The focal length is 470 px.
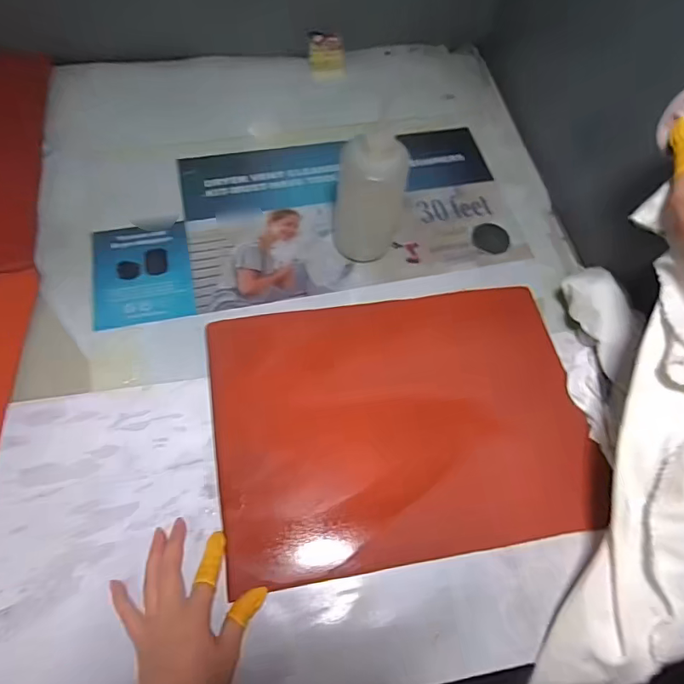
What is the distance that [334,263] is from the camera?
1.945 ft

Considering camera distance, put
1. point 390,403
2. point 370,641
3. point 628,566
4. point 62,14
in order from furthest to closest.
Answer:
1. point 62,14
2. point 390,403
3. point 370,641
4. point 628,566

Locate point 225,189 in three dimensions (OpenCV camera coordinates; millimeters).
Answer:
(-157, -205, 638)

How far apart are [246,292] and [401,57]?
54.2 centimetres

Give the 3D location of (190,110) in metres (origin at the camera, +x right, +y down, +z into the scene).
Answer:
(-0.256, -0.393, 0.804)

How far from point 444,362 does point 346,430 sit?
0.133m

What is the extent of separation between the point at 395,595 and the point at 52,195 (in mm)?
615

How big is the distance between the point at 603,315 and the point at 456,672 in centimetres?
36.8

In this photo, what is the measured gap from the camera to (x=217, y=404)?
49.2 cm

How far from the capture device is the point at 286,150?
0.668 metres

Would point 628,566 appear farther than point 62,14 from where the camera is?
No

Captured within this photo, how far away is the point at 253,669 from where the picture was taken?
1.256 feet

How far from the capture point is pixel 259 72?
2.777 feet

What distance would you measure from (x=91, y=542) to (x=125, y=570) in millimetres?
42

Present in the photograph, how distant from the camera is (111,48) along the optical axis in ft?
3.949

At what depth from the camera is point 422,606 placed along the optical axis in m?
0.421

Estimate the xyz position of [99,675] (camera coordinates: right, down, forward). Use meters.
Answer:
(-0.196, 0.271, 0.384)

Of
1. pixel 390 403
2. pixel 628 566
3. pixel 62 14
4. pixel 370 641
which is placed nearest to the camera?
pixel 628 566

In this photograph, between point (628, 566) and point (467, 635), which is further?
point (467, 635)

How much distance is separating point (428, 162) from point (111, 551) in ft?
2.061

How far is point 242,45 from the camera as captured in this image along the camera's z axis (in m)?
1.371

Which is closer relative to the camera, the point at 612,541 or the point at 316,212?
the point at 612,541

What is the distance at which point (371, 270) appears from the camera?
1.933 ft
